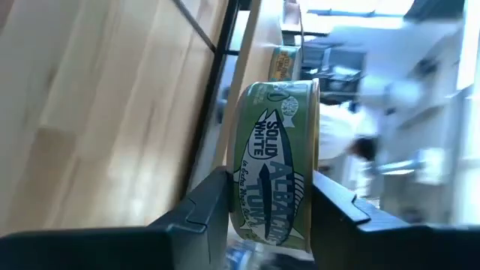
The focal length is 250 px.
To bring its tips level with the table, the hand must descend 212 mm.
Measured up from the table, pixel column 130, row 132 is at 0 mm.
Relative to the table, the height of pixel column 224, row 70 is 20 mm.
